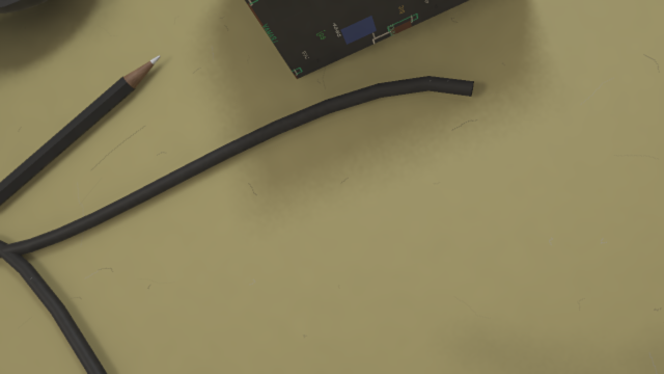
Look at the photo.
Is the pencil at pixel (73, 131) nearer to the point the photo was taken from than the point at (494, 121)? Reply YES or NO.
NO

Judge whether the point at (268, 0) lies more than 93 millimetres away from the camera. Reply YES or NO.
YES

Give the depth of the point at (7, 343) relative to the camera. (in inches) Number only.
10.2

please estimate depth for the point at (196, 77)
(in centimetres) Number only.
27.4

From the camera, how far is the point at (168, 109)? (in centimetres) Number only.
27.3

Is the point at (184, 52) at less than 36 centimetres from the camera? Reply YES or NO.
YES

